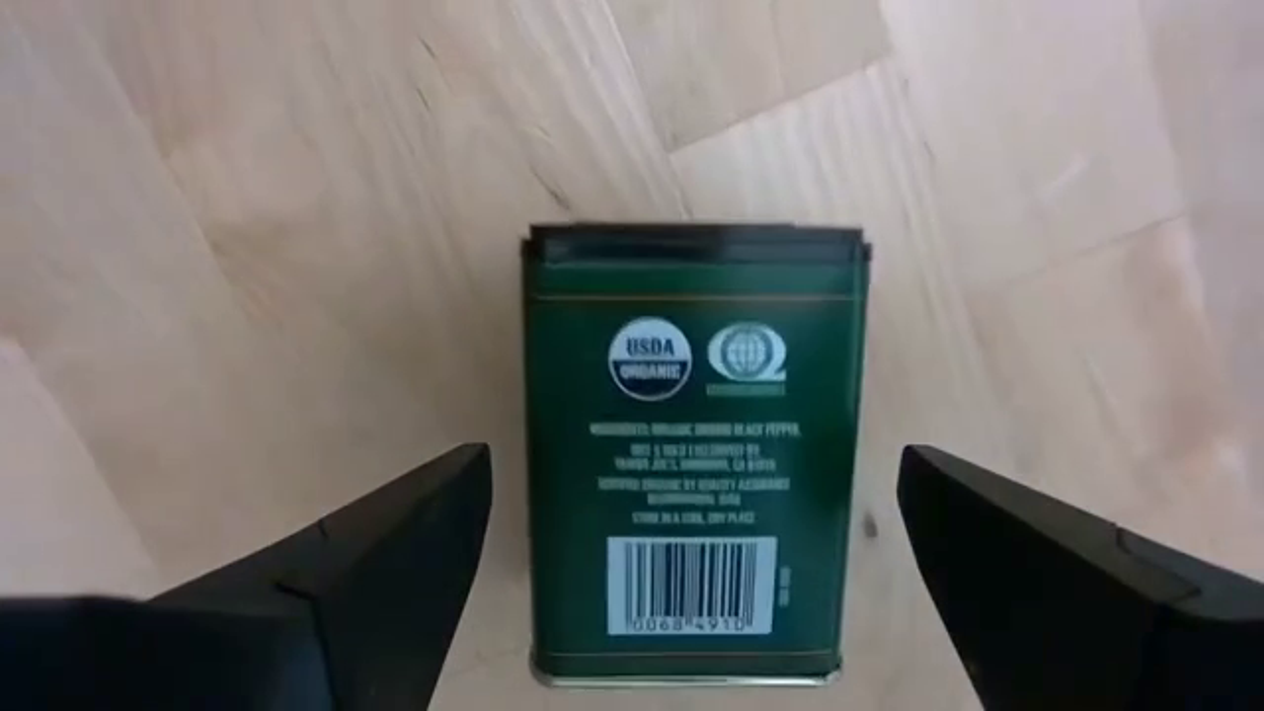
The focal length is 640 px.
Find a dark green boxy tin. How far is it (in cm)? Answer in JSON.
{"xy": [696, 318], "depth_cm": 10.0}
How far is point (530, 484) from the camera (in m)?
0.106
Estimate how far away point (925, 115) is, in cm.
12.5
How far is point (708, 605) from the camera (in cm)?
10.9
